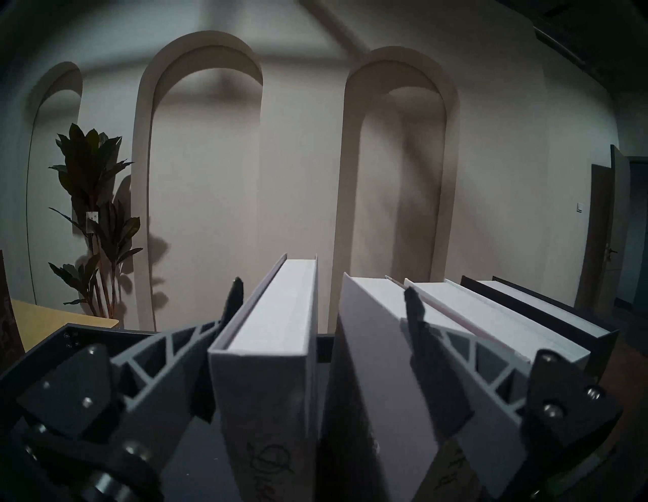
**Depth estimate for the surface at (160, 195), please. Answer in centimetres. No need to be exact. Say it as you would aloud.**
One hundred fifty-nine centimetres

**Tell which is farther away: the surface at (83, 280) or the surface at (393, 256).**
The surface at (393, 256)

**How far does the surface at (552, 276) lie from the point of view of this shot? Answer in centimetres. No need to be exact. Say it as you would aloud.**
One hundred ninety-nine centimetres

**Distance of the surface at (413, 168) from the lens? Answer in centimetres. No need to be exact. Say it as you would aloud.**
One hundred seventy-one centimetres

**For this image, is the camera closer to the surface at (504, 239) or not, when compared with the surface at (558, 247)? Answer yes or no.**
Yes

